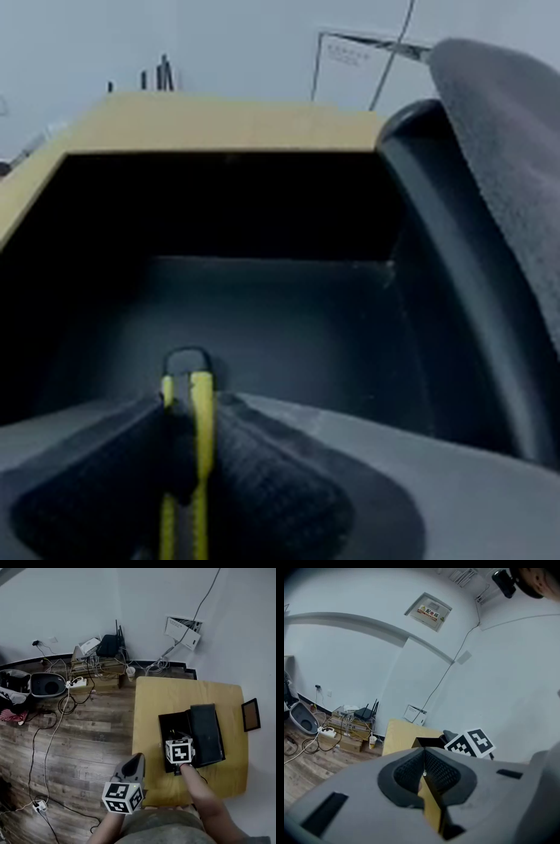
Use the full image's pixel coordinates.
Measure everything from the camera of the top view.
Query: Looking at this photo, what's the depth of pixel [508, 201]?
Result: The camera is 3.2 in from pixel [508, 201].
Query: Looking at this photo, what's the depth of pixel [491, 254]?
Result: The camera is 3.2 in from pixel [491, 254].
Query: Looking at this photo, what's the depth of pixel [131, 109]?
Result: The camera is 10.6 in from pixel [131, 109].
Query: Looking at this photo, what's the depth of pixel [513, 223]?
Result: The camera is 3.1 in from pixel [513, 223].
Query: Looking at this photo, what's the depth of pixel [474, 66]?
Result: The camera is 4.1 in from pixel [474, 66].
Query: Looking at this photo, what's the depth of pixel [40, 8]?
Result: The camera is 28.7 in from pixel [40, 8].
